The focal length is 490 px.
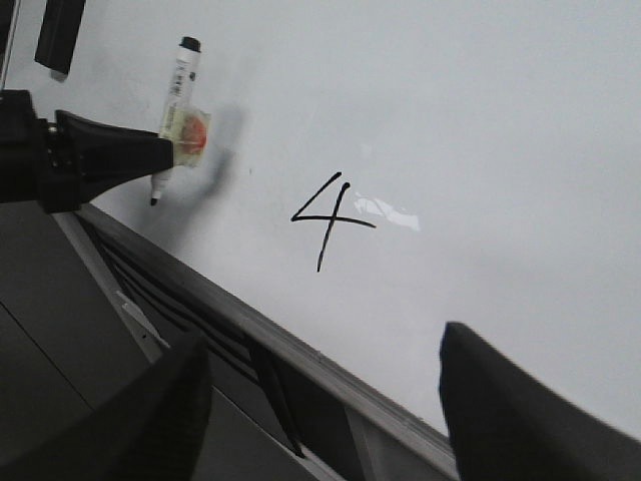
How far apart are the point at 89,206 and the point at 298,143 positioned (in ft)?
1.10

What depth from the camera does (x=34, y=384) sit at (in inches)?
43.33

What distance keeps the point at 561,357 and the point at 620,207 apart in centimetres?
7.7

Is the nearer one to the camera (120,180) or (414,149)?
(414,149)

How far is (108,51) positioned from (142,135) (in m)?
0.29

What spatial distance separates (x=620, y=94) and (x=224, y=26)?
32.4 cm

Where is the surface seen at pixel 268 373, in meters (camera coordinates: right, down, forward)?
(-0.068, 0.175, 0.603)

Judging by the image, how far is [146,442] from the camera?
77 millimetres

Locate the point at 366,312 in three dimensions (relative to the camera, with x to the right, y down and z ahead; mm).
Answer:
(27, 54, 321)

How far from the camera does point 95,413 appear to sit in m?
0.08

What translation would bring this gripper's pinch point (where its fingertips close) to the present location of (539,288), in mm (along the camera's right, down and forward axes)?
(109, -2, 135)

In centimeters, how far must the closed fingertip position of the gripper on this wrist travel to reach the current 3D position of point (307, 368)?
23.7

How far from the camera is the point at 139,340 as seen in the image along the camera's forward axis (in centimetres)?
123.1

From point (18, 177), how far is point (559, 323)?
0.32m

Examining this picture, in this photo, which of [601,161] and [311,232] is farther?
[311,232]

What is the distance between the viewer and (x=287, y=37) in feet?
1.25

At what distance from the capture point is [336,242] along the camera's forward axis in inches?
13.42

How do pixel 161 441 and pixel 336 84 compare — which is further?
pixel 336 84

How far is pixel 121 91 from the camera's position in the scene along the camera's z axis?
0.55m

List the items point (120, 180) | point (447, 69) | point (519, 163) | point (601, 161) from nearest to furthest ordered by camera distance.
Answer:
point (601, 161), point (519, 163), point (447, 69), point (120, 180)

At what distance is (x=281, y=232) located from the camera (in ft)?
1.23

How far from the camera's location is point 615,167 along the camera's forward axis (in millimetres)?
232

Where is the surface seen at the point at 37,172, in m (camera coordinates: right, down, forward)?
(-0.171, -0.034, 0.294)

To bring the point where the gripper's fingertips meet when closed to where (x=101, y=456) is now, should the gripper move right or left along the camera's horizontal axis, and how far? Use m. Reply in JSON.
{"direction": "left", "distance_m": 0.031}

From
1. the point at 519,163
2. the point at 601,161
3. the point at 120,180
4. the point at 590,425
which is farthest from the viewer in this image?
the point at 120,180

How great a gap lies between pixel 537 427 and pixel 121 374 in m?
1.35

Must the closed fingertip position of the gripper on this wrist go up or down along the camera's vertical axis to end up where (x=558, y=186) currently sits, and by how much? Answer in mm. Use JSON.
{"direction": "up", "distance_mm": 54}
